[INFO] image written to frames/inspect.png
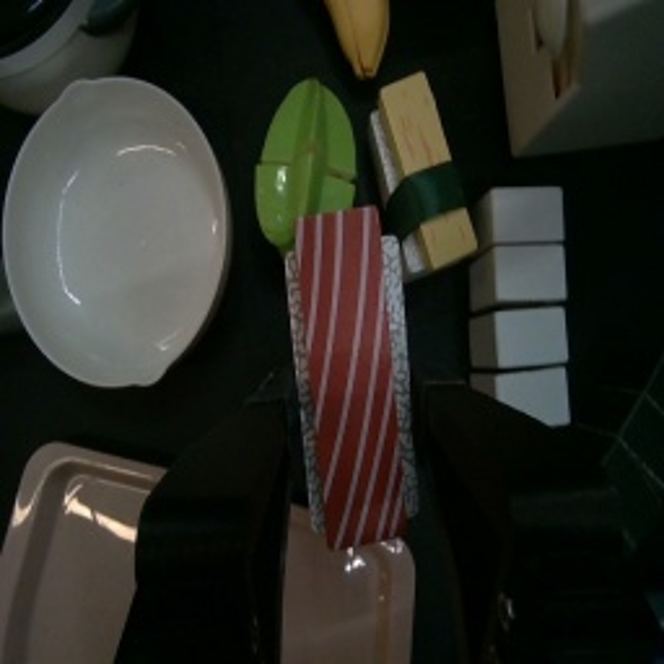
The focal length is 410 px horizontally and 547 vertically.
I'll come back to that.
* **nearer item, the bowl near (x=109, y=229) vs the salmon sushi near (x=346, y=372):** the salmon sushi
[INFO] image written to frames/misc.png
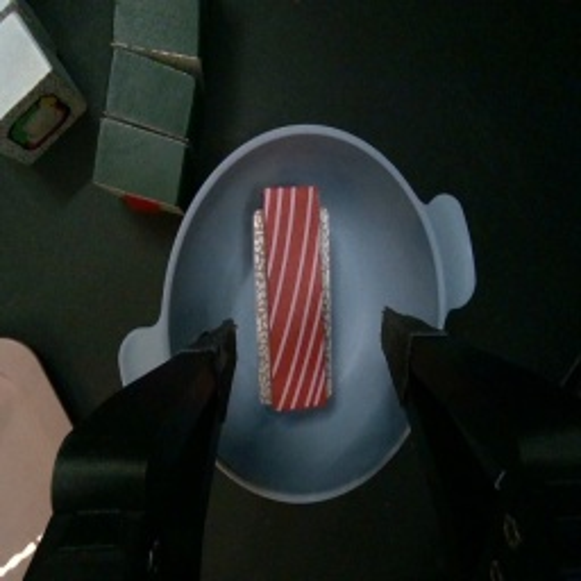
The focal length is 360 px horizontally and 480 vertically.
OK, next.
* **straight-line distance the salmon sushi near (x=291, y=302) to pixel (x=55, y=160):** 13 cm
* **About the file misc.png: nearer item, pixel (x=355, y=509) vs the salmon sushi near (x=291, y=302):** the salmon sushi near (x=291, y=302)
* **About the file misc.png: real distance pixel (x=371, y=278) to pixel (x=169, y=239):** 11 cm
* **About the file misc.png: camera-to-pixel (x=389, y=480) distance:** 21 cm
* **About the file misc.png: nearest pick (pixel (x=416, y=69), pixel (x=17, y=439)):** pixel (x=17, y=439)
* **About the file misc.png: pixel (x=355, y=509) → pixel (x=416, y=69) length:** 20 cm
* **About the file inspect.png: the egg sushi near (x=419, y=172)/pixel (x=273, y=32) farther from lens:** pixel (x=273, y=32)
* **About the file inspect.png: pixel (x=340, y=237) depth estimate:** 11 cm
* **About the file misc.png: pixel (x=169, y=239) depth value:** 19 cm
